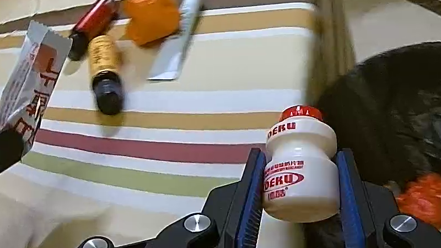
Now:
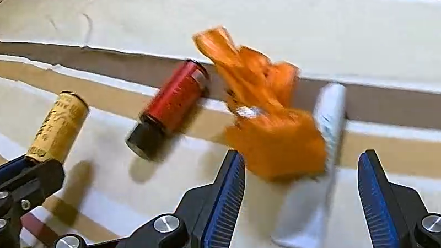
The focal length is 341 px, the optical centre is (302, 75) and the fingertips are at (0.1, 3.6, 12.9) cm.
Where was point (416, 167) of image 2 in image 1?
[247, 25]
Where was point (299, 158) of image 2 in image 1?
[161, 25]
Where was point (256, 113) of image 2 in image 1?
out of view
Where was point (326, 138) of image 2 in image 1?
[183, 15]
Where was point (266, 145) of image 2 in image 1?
[139, 22]
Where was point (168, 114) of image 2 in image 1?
[91, 27]
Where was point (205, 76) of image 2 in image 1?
[114, 4]
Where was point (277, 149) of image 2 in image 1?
[145, 22]
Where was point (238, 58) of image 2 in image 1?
out of view
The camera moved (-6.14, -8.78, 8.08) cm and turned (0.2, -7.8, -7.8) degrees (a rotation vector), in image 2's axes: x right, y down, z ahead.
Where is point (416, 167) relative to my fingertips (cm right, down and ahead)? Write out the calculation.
Same point in image 1: (247, 25)
Lens distortion: large, but it mostly cancels out here
With the camera's turn undone = (247, 25) rotated by (-0.2, 7.8, 7.8) degrees = (301, 23)
Shift in y = 23 - 167 = -144 px
Pixels from centre = 23 - 75 = -52 px
Depth = (focal length × move down - pixels from centre × move ahead) / shift = (341 × (-8.78) - (-52) × 8.08) / (-144) = (-2993.98 - (-420.16)) / (-144) = -2573.82 / (-144) = 17.9 cm
Right of the camera ≈ 6.4 cm
Down from the camera ≈ 5.1 cm
Offset = (right, down, depth) - fingertips = (6.4, 5.1, 17.9) - (0.1, 3.6, 12.9) = (6.3, 1.5, 5.0) cm
Between the fingers? no
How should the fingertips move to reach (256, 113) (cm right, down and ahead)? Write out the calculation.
Same point in image 1: out of view, so can't triangulate
Depth ≈ 15.5 cm
Right of the camera = (x - centre x) × depth / focal length = (256 - 302) × 15.5 / 341 = -2.1 cm
Down from the camera = (y - centre y) × depth / focal length = (113 - 75) × 15.5 / 341 = 1.7 cm
Offset = (right, down, depth) - fingertips = (-2.1, 1.7, 15.5) - (0.1, 3.6, 12.9) = (-2.2, -1.9, 2.6) cm
Between the fingers? no
